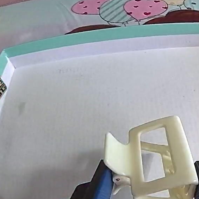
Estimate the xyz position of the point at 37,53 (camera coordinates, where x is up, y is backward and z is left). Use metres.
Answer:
(0.051, -0.234, 0.071)

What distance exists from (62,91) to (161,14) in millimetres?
169

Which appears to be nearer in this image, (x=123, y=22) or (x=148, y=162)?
(x=148, y=162)

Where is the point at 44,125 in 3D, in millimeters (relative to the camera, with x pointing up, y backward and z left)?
(-23, -194, 51)

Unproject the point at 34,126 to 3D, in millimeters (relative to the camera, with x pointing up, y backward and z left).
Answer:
(-24, -195, 61)

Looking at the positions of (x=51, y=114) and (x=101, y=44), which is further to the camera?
(x=101, y=44)

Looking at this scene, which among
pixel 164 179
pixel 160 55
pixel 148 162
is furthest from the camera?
pixel 160 55

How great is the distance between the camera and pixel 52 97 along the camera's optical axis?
0.692 feet

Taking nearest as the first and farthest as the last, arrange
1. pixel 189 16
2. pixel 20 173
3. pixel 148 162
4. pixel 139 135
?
pixel 139 135
pixel 148 162
pixel 20 173
pixel 189 16

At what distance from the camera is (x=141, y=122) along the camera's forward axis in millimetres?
175

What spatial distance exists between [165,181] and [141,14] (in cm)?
23.8

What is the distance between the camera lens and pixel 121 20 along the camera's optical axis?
274 mm

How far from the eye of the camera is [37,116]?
0.662 feet

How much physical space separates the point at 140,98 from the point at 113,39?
71 mm

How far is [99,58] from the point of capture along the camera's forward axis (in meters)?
0.228

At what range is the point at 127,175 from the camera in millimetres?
109

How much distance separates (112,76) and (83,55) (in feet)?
0.153

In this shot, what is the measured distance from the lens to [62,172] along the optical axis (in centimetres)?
16.4

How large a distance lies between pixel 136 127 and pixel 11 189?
12.2cm

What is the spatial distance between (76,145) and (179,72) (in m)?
0.117

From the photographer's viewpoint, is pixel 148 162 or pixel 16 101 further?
pixel 16 101

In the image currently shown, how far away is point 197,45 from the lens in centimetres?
21.2

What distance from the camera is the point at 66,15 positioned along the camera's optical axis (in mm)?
306
